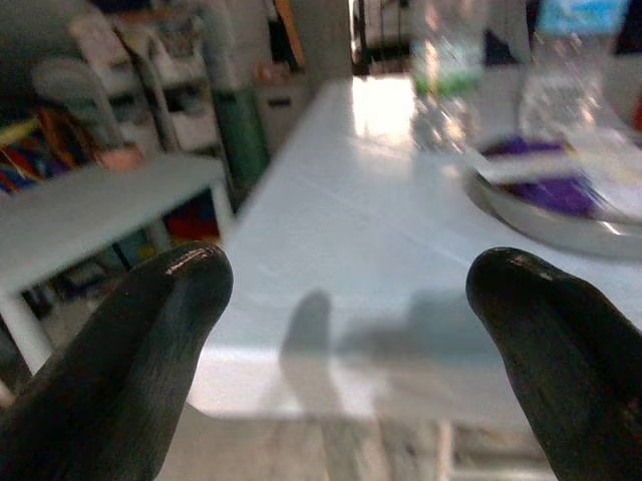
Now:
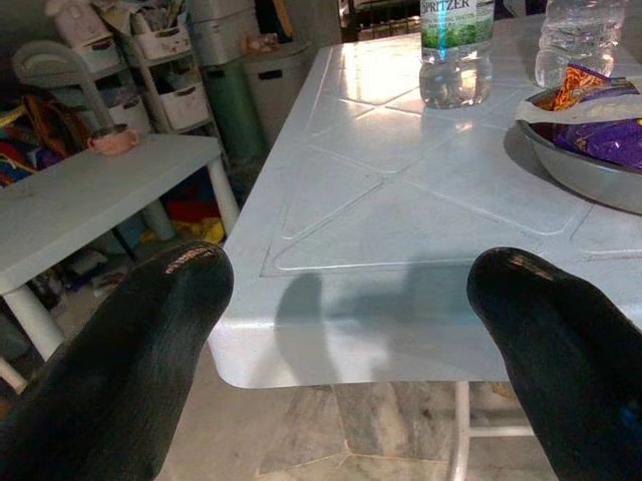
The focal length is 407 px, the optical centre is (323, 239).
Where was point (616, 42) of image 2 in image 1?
[592, 98]
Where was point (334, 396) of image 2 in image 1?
[318, 429]
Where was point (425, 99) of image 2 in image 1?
[415, 142]
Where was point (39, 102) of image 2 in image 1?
[53, 115]
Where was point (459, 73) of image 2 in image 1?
[448, 121]
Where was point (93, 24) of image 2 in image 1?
[113, 45]
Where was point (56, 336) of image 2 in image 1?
[46, 347]
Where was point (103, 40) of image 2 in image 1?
[121, 60]
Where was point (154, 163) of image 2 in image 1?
[159, 181]
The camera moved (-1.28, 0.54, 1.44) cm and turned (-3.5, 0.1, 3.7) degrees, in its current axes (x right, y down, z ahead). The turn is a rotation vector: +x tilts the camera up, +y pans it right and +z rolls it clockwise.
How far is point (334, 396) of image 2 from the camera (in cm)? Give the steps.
Same point in image 1: (318, 429)
Lens distortion: small
With the camera's turn undone = (318, 429) rotated by (3.5, -0.1, -3.7) degrees = (329, 399)
Disparity in x = 329 - 334 = -5 px, too small to triangulate
Depth ~ 91.8 cm
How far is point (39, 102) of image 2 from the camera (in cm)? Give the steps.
Same point in image 1: (53, 115)
Lens distortion: small
With the camera's turn undone = (53, 115) rotated by (3.5, -0.1, -3.7) degrees = (38, 105)
Disparity in y = 105 - 102 = 3 px, too small to triangulate
Depth ~ 123.9 cm
